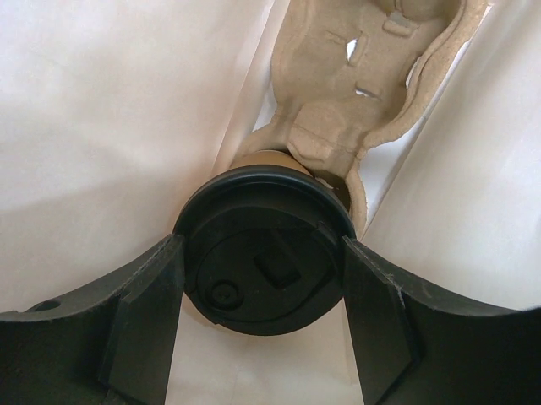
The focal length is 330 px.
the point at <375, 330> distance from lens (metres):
0.102
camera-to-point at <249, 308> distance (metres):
0.144
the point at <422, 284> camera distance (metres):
0.092
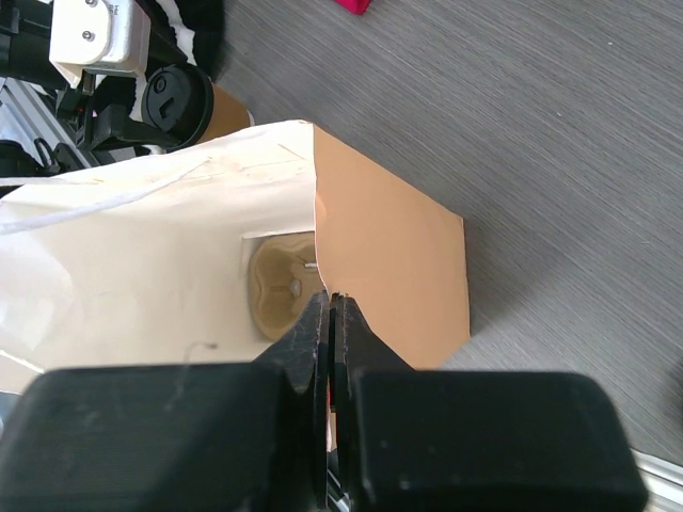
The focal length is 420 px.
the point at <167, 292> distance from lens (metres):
0.309
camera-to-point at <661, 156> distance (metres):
0.322
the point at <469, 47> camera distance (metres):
0.386
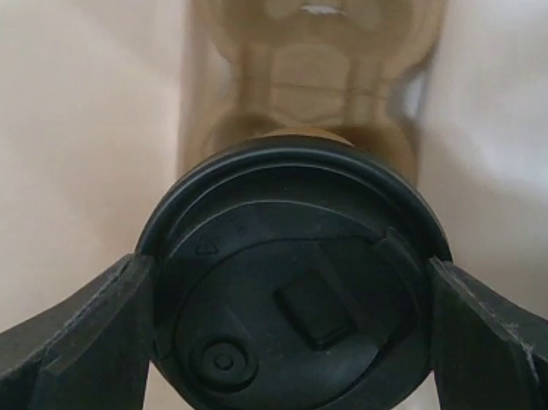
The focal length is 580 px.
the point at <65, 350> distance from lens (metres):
0.089
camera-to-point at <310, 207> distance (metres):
0.135
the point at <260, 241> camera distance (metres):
0.137
